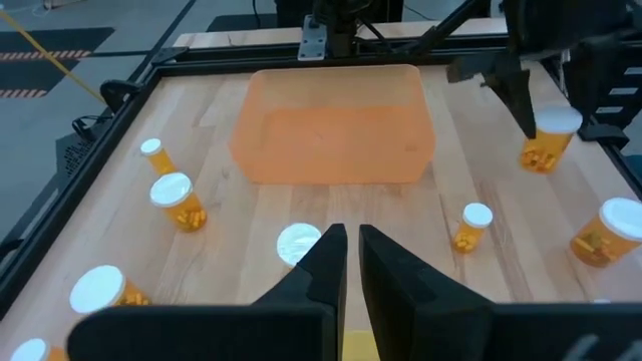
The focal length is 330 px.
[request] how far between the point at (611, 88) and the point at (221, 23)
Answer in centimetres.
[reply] approx. 275.3 centimeters
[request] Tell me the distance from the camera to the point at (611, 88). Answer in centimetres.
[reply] approx. 60.2 centimeters
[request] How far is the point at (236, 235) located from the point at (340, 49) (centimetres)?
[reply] approx. 39.0 centimeters
